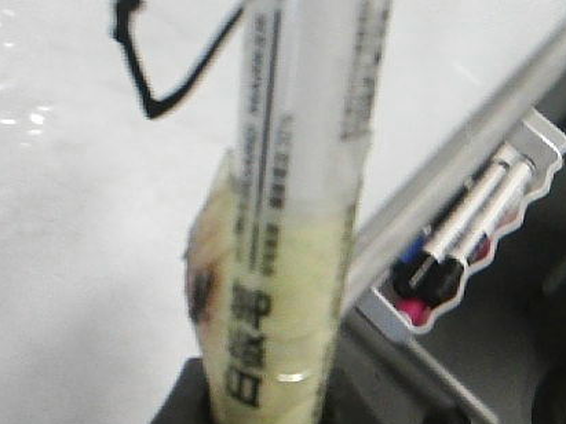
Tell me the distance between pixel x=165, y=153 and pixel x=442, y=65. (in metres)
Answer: 0.132 m
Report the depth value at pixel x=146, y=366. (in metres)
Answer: 0.190 m
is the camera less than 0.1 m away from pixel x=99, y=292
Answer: No
